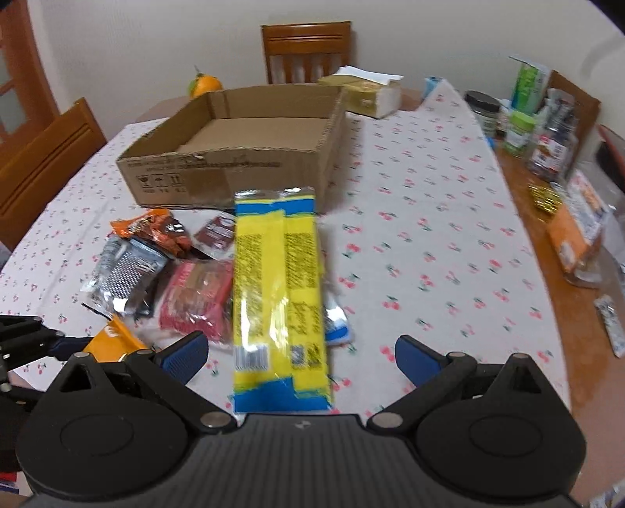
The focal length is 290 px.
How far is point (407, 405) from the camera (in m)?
0.06
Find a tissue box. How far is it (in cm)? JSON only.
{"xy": [370, 97], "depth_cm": 43.0}
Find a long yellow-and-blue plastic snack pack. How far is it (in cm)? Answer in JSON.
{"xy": [281, 365], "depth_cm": 18.9}
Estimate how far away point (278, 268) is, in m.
0.22
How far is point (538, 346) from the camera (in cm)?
18.9
